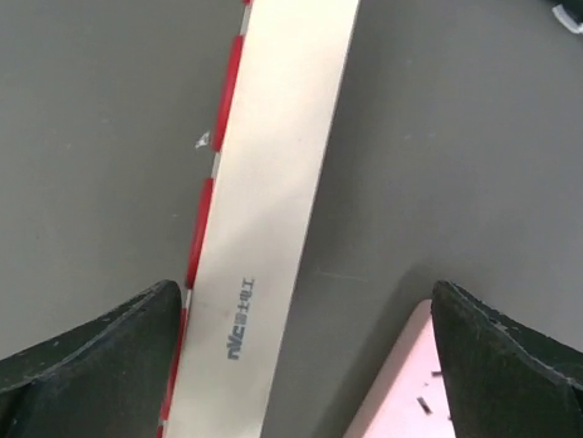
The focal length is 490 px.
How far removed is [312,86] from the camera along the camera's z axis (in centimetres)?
13.5

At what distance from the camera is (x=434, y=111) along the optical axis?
193mm

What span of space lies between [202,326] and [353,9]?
0.097m

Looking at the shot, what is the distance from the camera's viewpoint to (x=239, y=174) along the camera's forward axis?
135 mm

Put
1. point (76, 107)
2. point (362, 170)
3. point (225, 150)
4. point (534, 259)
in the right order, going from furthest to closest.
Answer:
point (534, 259), point (362, 170), point (76, 107), point (225, 150)

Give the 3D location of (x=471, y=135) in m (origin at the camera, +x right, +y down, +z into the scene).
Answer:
(0.074, -0.034, 0.198)

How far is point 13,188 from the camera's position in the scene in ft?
0.551

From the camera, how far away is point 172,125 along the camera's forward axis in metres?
0.175

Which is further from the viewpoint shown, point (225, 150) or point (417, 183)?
point (417, 183)

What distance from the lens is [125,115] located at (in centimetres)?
17.1

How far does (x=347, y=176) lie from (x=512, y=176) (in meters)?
0.074

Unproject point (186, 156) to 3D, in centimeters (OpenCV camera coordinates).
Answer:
(-3.7, -2.2, 17.7)

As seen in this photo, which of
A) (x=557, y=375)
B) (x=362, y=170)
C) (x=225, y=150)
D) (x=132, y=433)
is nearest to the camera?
(x=557, y=375)

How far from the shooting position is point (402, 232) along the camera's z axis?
20.0 cm

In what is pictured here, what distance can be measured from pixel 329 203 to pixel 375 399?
3.12 inches

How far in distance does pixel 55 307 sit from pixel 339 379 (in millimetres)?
113

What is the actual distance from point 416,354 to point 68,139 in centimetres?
14.4

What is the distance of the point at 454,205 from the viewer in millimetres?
202

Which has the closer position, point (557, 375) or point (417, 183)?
point (557, 375)

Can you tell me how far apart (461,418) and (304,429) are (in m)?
0.107

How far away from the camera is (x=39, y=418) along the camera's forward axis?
0.071m

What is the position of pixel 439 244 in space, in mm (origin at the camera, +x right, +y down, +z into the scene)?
(62, 11, 204)

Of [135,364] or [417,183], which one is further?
[417,183]
